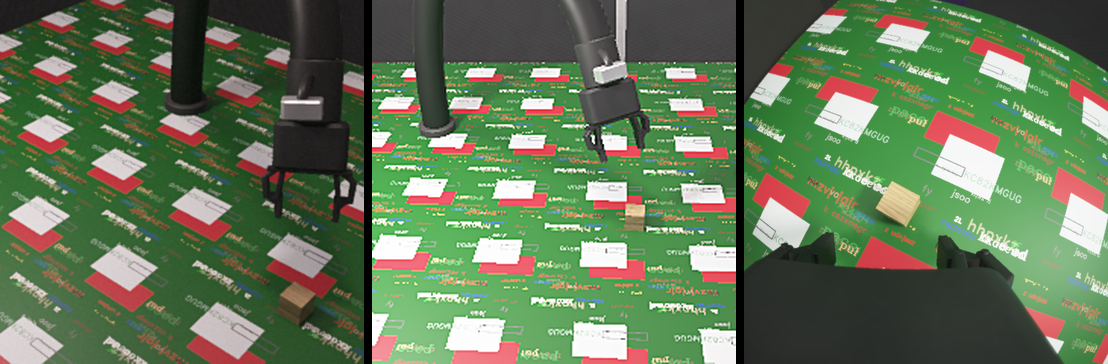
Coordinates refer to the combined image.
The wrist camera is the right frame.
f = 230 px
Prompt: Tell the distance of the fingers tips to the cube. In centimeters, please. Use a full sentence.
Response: The gap from the gripper tips to the cube is around 10.6 centimeters.

